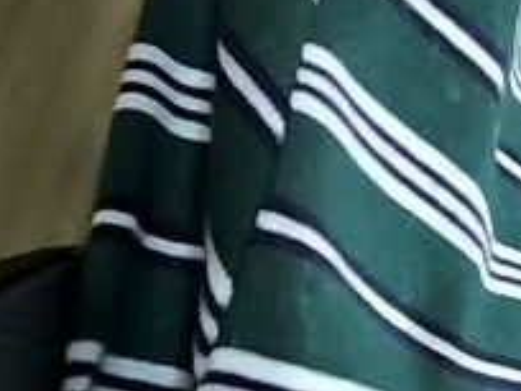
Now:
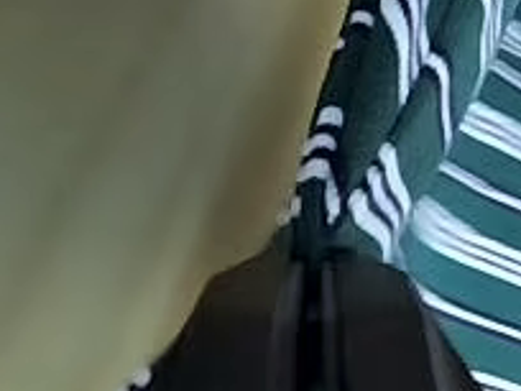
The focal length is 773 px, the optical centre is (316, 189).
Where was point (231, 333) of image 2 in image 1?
on the gripper
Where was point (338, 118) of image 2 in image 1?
moved
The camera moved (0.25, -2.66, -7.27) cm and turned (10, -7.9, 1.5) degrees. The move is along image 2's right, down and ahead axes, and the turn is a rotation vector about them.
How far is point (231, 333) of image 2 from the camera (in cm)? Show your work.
Match in image 1: it moves with the camera, so can't triangulate
Depth by eye ≈ 7.2 cm
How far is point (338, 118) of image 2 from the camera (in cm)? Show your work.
Match in image 1: it moved, so can't triangulate
Depth by eye ≈ 9.9 cm
